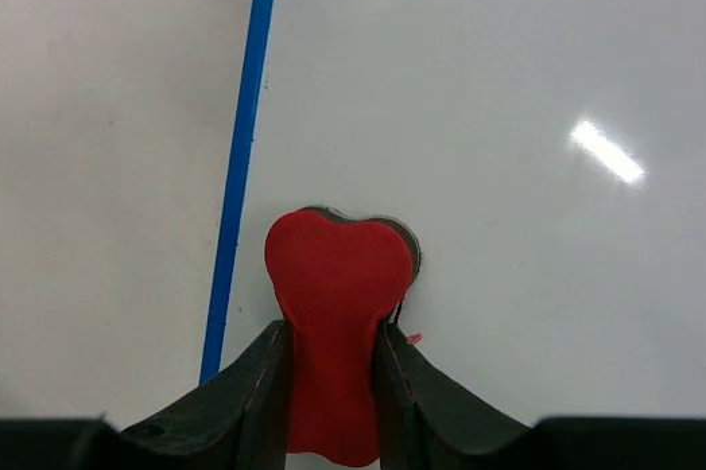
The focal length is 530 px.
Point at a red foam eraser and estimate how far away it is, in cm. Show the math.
Location: (341, 274)
Endpoints: (302, 451), (347, 221)
Span in pixels = √((347 - 302)² + (451 - 221)²) = 234 px
True span ≈ 6.3 cm
Depth = focal length · true span / span in pixels = 530 · 6.3 / 234 = 14.3 cm
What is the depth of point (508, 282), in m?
0.160
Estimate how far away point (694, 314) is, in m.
0.158
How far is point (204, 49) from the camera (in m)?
0.294
